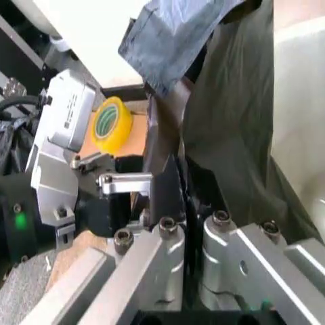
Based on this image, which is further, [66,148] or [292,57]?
[292,57]

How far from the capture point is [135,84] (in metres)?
0.697

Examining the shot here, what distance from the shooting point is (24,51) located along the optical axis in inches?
38.57

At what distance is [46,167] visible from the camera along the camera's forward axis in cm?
14.7

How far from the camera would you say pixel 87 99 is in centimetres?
16.2

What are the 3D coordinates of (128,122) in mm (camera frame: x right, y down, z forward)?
(-96, -85, 612)

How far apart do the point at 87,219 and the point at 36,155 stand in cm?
5.6

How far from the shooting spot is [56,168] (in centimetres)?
15.2

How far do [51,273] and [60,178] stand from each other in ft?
2.067

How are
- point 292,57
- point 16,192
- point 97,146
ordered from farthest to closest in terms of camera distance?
point 97,146
point 292,57
point 16,192

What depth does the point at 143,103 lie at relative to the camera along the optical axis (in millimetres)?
720

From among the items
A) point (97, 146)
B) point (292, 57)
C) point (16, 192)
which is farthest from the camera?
point (97, 146)

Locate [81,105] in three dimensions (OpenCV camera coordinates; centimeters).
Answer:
(-6.0, -3.2, 15.9)

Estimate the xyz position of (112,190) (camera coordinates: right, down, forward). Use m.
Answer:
(-0.036, 0.015, 0.154)

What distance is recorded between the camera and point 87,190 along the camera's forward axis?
159 mm

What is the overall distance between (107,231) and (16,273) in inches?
31.39

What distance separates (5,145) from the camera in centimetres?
70.2

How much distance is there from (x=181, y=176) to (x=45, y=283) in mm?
712

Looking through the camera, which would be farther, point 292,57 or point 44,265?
point 44,265

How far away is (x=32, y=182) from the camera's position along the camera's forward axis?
0.473 ft

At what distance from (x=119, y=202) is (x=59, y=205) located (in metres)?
0.041

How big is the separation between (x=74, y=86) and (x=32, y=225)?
0.254 feet
